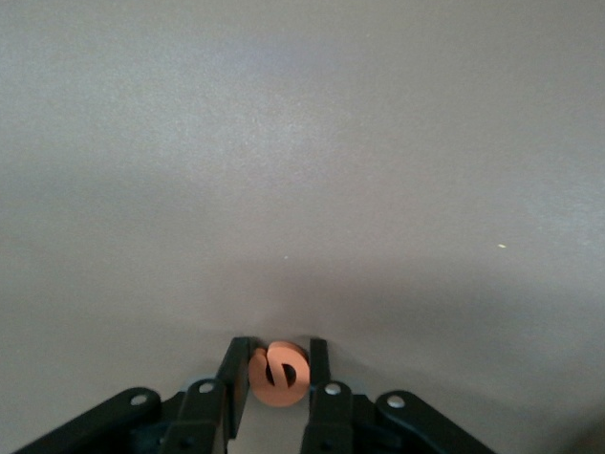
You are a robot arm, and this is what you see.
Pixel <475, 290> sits 15.2 centimeters from the camera.
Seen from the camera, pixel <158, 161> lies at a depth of 16.2 centimeters.
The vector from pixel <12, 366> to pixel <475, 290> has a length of 21.1 centimeters.
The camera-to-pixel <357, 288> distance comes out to 15.6 centimeters.
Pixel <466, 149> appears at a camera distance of 15.0 centimeters.
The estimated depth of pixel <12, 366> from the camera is 17.2 centimeters.
